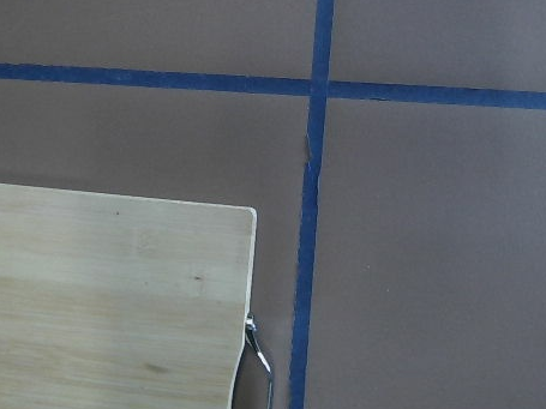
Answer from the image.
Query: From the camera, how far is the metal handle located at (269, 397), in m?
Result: approximately 0.339 m
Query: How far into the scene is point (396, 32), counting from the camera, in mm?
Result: approximately 326 mm
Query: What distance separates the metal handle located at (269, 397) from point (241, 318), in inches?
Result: approximately 2.1 in
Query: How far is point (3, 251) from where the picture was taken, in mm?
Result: approximately 338 mm
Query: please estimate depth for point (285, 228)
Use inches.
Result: approximately 13.2 in
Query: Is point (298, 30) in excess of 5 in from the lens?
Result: yes
